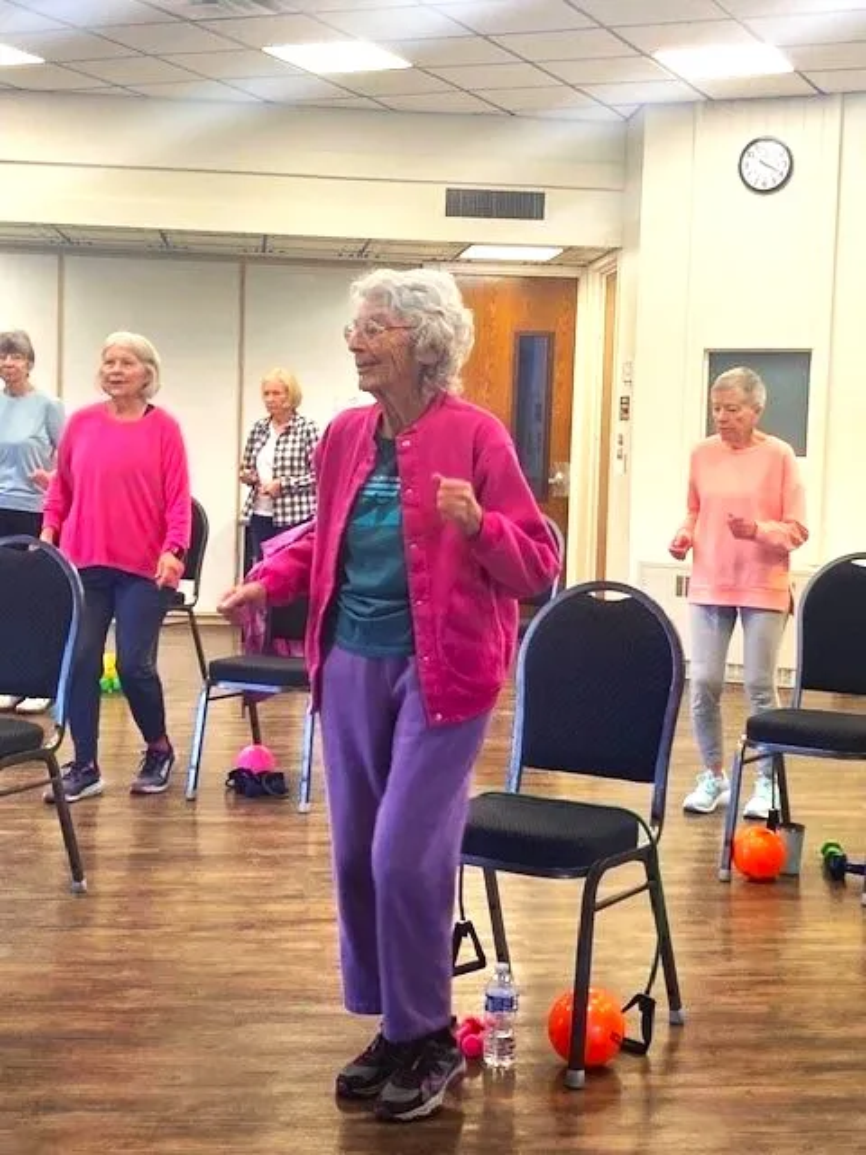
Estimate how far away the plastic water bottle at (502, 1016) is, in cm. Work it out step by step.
Opposite edges: (501, 962), (497, 1069)
Real size ≈ 20.8 cm
Size in the image = sqrt((501 - 497)^2 + (1069 - 962)^2) = 107 px
Focal length ≈ 1550 px
Distance from the camera = focal length * real size / size in the image = 1550 * 20.8 / 107 = 301.3 cm
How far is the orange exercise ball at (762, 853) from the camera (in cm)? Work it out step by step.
Opposite edges: (760, 824), (760, 883)
Real size ≈ 16.5 cm
Size in the image = 883 - 824 = 59 px
Distance from the camera = focal length * real size / size in the image = 1550 * 16.5 / 59 = 433.5 cm
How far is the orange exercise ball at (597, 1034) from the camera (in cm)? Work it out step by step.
Opposite edges: (593, 988), (593, 1069)
Real size ≈ 15.8 cm
Size in the image = 1069 - 988 = 81 px
Distance from the camera = focal length * real size / size in the image = 1550 * 15.8 / 81 = 302.3 cm
